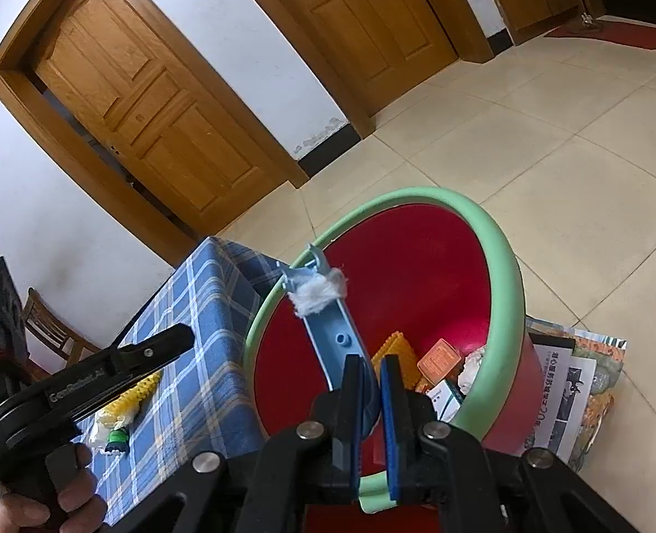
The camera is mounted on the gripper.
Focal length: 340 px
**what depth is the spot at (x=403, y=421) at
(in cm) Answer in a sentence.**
The z-distance from the camera to the spot at (x=403, y=421) is 8.1 centimetres.

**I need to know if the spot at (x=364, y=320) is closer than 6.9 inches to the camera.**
no

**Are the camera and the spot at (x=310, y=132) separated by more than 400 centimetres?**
no

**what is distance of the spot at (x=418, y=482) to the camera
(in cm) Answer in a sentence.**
Relative to the camera, the spot at (x=418, y=482) sits at a depth of 6.2 centimetres.

